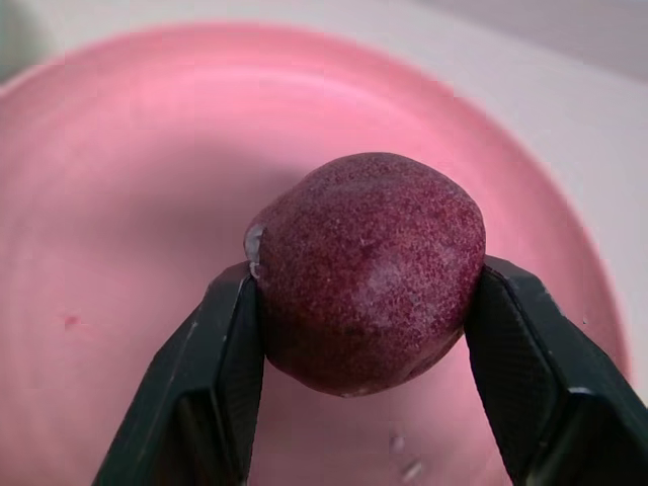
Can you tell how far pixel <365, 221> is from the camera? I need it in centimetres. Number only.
7.6

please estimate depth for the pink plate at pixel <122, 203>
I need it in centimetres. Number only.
12.9

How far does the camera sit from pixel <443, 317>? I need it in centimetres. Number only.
7.7

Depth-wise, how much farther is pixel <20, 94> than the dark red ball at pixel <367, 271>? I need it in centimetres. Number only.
5.4

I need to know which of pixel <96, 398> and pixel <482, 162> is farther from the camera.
pixel <482, 162>

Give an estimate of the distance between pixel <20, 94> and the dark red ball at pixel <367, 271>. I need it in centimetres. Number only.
12.9

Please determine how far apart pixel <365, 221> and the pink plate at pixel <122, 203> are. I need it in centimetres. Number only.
9.0

